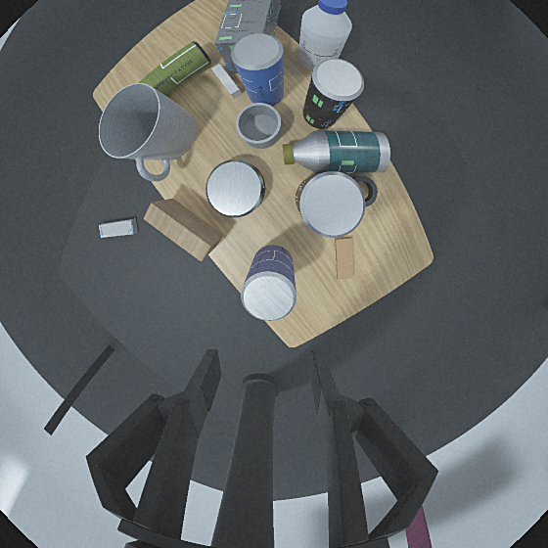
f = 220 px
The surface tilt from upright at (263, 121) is 90 degrees.
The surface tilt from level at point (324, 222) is 0 degrees.
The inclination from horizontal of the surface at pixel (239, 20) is 0 degrees.
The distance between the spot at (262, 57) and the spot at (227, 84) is 13.1 centimeters.
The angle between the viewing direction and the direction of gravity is 23 degrees.
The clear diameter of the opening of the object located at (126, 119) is 9.5 centimeters.
